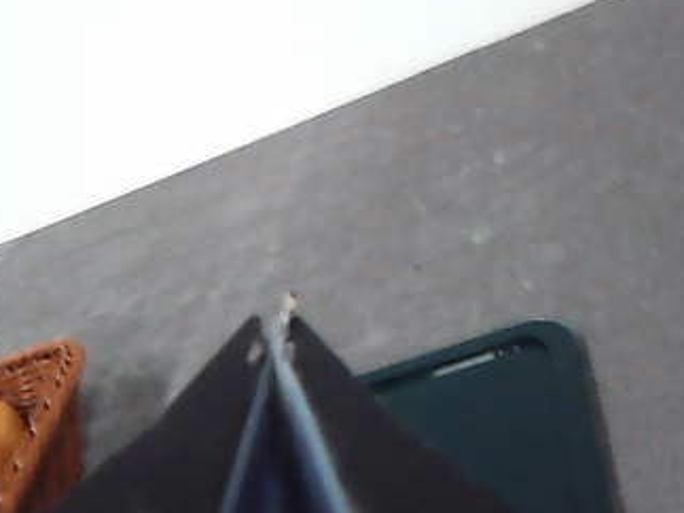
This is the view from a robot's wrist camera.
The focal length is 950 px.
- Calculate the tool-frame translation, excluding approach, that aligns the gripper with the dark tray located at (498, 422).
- Move the gripper 9.9 centimetres right and 18.6 centimetres down.
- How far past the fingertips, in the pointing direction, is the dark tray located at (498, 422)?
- Approx. 23.0 centimetres.
